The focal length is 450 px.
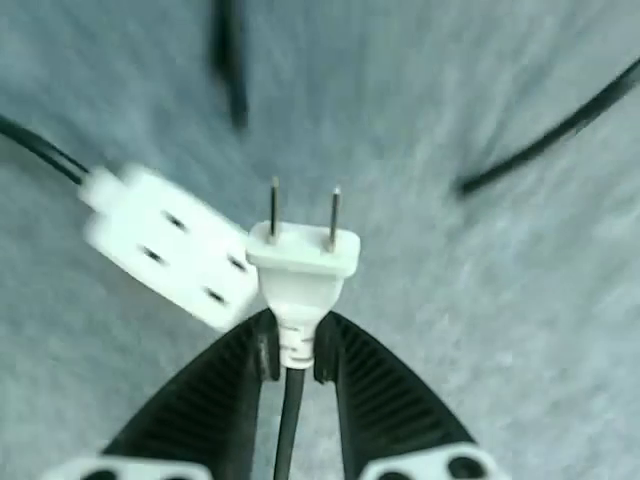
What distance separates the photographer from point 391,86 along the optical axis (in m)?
0.14

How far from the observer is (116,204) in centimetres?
13.2

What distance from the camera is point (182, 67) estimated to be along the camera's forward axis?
0.452 feet

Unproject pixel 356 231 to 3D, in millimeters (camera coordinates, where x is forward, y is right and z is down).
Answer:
(158, 9, -3)

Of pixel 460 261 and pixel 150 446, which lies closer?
pixel 150 446

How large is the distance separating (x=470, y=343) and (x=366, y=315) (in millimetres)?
42

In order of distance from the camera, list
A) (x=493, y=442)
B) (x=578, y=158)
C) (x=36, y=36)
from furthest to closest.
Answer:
(x=493, y=442) > (x=578, y=158) > (x=36, y=36)

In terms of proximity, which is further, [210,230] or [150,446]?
[210,230]

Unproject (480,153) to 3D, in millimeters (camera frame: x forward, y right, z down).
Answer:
(151, 50, -29)

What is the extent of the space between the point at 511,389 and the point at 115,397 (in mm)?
155

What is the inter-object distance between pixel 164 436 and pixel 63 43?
0.388ft

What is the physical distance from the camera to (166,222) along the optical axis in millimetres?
134

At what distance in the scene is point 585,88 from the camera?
14.5 centimetres

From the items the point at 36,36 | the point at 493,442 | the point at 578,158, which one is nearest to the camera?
the point at 36,36

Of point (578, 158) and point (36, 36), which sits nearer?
point (36, 36)

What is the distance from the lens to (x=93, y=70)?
13.7 cm

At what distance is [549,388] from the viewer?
18.1 centimetres

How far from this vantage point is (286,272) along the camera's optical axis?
11.1cm

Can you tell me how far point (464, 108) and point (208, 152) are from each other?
8.4 cm

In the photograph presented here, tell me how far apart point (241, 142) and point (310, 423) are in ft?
0.37

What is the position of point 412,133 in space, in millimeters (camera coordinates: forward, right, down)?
(147, 27, -35)

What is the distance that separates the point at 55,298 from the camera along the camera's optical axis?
16.2 centimetres

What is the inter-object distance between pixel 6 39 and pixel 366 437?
149 millimetres
